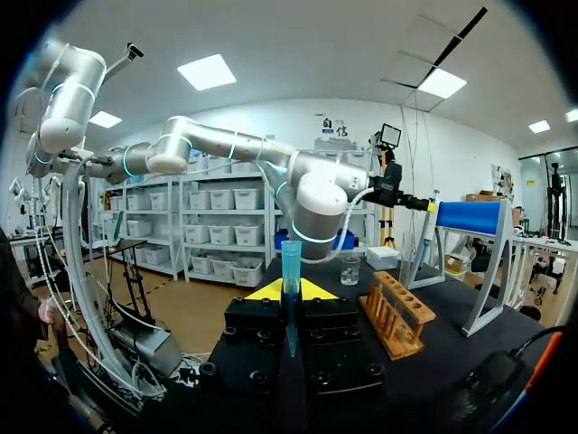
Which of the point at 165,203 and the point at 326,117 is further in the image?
the point at 326,117

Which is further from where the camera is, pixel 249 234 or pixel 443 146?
pixel 443 146

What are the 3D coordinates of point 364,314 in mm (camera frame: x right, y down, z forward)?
(172, 248, 388)

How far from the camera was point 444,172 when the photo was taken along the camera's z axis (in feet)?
7.845

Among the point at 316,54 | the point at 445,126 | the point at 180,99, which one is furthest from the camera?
the point at 445,126

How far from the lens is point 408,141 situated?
2.421 metres

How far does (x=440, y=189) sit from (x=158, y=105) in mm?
4795

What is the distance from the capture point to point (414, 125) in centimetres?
240.4

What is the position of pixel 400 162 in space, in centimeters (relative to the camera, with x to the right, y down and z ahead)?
(159.2, -72.3, 243.6)

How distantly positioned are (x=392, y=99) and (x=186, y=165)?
299.3cm

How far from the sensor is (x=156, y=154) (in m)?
0.461

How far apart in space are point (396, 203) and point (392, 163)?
102 millimetres

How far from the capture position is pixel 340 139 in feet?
8.147

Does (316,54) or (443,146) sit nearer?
(316,54)

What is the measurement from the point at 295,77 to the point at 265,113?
0.765 metres

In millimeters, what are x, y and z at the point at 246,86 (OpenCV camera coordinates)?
(-644, -1715, 2161)

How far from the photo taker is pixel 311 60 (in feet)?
5.430

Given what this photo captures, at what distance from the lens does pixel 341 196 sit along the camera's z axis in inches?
13.57

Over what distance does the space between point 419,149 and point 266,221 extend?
8.374 ft

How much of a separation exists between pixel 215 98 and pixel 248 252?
233.2 centimetres

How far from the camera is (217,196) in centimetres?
216.2

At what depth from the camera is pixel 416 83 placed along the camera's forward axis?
5.633ft

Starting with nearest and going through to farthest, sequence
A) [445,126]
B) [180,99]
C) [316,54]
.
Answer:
[316,54]
[180,99]
[445,126]
